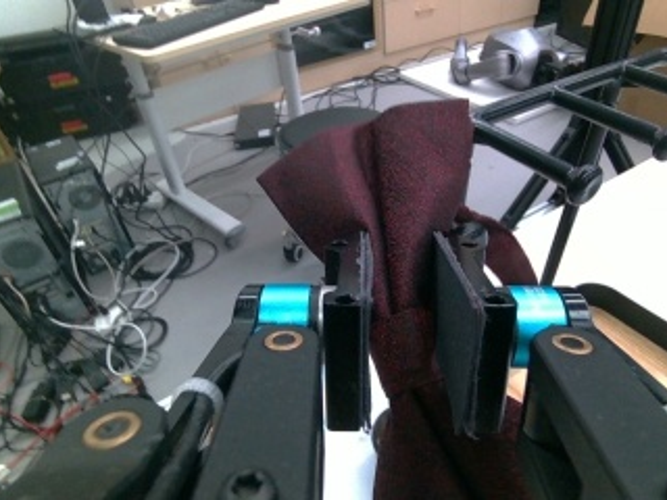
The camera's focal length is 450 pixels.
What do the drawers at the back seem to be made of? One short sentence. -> They seem to be made of wood.
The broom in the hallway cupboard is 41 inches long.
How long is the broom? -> 41 inches long
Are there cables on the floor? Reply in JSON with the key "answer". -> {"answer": "yes"}
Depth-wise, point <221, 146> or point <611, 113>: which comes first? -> point <611, 113>
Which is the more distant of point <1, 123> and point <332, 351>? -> point <1, 123>
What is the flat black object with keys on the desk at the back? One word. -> Keyboard
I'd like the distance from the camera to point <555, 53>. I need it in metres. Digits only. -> 2.104
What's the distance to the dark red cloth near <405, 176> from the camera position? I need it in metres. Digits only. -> 0.111
